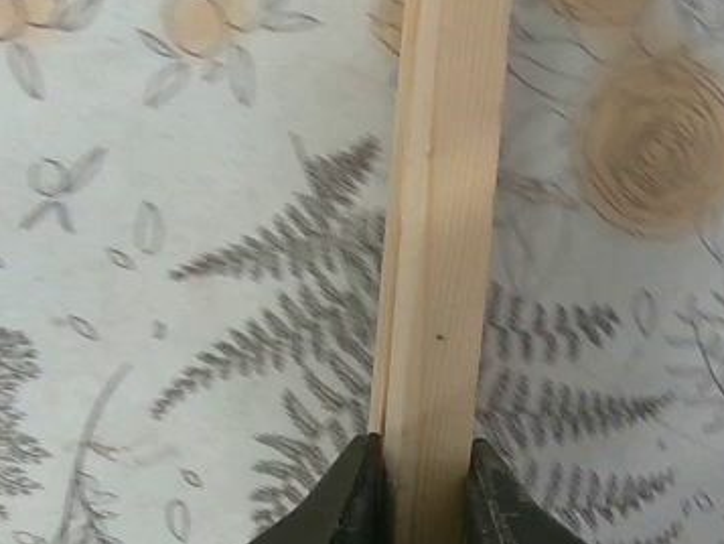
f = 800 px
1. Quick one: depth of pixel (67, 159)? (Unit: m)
0.162 m from the camera.
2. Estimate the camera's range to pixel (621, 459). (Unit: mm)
170 mm, roughly.
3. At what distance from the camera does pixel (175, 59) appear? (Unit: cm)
Roughly 16.4 cm.
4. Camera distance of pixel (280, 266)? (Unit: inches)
Its depth is about 6.5 in.
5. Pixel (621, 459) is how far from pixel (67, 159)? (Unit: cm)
I get 13.1 cm.
